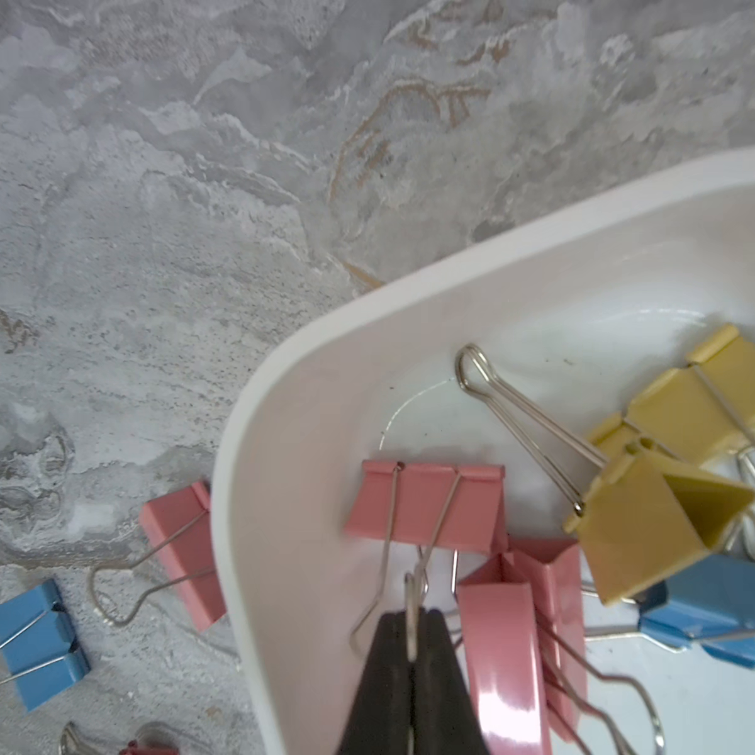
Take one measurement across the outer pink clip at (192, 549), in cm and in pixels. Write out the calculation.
True span ≈ 4.9 cm
Edges: (170, 493), (220, 618)
Span in the image = √((220 − 170)² + (618 − 493)²) = 135 px
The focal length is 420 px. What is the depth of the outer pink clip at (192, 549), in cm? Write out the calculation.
Depth = focal length × true span / span in the image = 420 × 4.9 / 135 = 15.2 cm
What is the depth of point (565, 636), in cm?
12.3
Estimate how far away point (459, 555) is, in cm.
14.6
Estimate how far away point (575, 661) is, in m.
0.125
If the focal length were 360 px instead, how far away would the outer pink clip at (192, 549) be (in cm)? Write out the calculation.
Depth = focal length × true span / span in the image = 360 × 4.9 / 135 = 13.1 cm
